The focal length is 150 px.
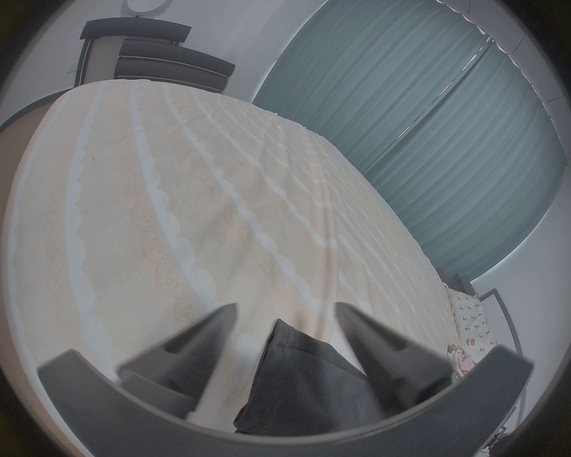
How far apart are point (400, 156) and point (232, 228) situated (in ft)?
5.09

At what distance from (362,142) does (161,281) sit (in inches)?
64.02

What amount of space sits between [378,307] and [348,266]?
3.35 inches

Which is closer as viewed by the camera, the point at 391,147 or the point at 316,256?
the point at 316,256

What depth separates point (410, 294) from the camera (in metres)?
0.31

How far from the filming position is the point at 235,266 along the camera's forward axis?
122 millimetres

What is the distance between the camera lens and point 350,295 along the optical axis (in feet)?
0.59

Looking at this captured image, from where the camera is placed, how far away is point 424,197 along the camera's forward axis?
1069mm

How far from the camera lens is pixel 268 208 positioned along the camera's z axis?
7.47 inches

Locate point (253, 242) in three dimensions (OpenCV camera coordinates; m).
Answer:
(-0.031, 0.013, 0.147)

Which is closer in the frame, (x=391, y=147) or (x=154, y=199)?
(x=154, y=199)

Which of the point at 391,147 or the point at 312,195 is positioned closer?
the point at 312,195

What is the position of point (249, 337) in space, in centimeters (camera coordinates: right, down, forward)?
(-2.5, 7.7, 9.3)

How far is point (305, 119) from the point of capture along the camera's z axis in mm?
1438

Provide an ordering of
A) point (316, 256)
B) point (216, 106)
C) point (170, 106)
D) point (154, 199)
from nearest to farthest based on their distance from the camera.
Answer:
point (154, 199) → point (316, 256) → point (170, 106) → point (216, 106)

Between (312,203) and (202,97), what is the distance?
0.41 metres

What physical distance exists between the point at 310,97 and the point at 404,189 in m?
1.33

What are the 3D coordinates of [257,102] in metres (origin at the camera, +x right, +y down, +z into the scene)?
(-0.365, -1.642, 1.644)

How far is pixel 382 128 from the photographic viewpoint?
1.08 meters

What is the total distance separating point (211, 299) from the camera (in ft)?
0.32

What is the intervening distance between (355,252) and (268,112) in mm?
621

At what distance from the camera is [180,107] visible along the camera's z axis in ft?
0.74

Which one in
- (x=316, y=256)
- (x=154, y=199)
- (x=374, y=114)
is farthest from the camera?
(x=374, y=114)
